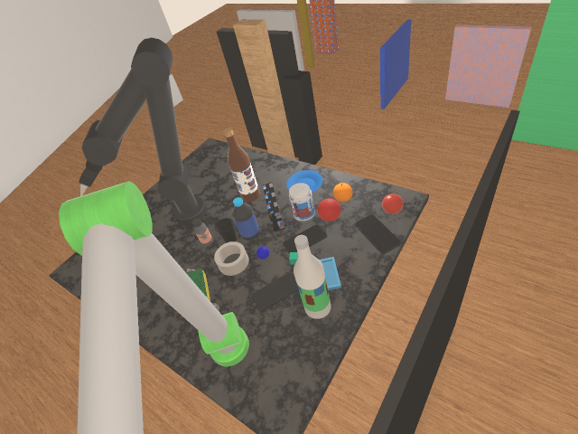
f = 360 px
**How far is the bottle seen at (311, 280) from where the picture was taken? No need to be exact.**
The depth is 0.9 m.

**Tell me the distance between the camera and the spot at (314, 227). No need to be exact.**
1.2 m, roughly.

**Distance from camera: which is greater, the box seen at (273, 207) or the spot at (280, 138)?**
That's the spot at (280, 138).

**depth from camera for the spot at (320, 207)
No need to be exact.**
Around 1.2 m.

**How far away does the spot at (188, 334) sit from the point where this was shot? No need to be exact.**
Somewhere near 1.1 m.

